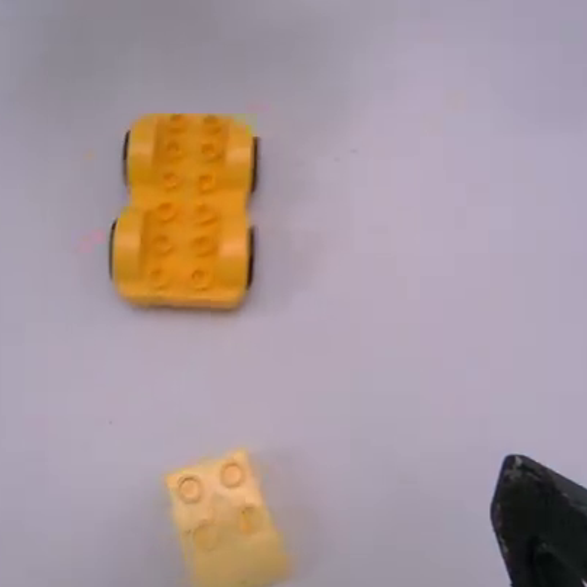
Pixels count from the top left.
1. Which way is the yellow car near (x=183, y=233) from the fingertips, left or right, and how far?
Left: 1.4 cm.
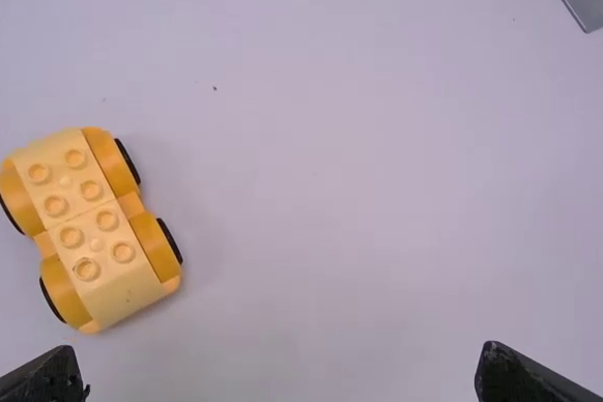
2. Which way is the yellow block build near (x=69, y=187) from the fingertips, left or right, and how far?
Left: 9.2 cm.
